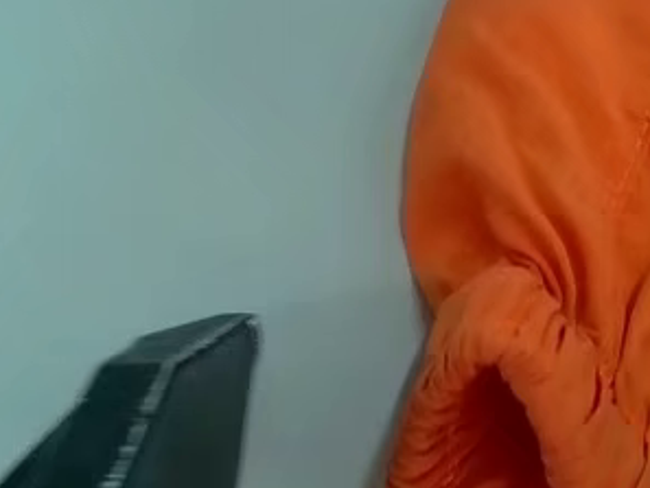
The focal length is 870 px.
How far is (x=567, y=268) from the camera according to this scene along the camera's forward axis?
0.323ft

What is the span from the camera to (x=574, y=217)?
0.101 m

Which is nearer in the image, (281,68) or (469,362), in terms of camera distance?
(469,362)

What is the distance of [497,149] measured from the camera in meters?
0.102

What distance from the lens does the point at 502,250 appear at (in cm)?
10.1

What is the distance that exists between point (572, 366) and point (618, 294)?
0.017 m

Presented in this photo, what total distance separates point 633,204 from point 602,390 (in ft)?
0.084

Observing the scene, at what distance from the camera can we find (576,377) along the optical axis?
8.9cm

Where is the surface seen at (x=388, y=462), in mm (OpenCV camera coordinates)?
(8, 27, 107)

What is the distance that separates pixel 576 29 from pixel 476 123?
0.019 metres

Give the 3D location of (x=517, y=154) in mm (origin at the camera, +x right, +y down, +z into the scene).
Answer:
(23, -11, 102)

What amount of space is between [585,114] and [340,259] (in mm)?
37

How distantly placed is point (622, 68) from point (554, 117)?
0.043ft

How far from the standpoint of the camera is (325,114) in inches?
4.91

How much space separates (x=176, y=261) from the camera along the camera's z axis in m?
0.115

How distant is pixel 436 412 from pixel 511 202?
26 millimetres

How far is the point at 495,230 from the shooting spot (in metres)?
0.101

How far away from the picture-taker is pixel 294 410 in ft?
0.358

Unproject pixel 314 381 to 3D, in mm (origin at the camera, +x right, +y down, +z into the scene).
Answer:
(-1, 18, 111)
